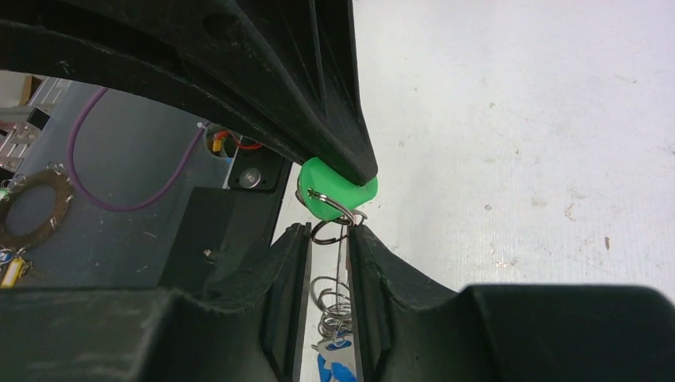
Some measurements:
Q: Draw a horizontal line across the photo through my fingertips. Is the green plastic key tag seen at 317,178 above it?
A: Yes.
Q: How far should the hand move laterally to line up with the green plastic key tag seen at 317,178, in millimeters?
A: Left by 3 mm.
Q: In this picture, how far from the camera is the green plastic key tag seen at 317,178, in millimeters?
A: 114 mm.
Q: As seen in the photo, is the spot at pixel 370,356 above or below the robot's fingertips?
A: Below.
